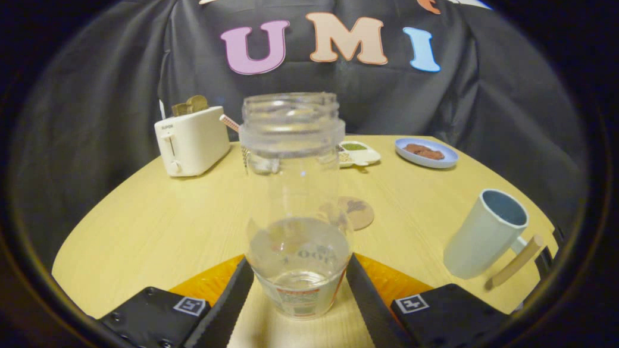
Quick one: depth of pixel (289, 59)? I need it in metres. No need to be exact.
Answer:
Roughly 0.63 m from the viewpoint.
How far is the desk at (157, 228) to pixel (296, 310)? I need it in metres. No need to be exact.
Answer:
Around 0.29 m.
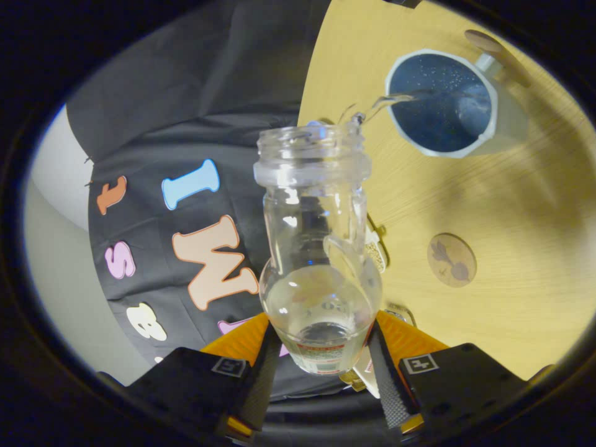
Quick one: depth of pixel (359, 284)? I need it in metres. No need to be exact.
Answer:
Roughly 0.08 m from the viewpoint.
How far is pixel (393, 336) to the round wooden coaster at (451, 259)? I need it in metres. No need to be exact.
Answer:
Around 0.21 m.
